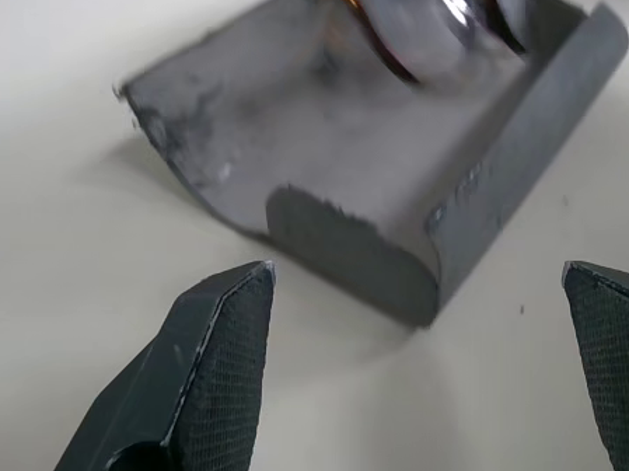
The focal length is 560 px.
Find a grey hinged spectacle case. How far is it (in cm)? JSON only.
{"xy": [381, 195], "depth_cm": 17.6}
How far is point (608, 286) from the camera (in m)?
0.087
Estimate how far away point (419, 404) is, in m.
0.127
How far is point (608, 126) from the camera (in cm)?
19.9
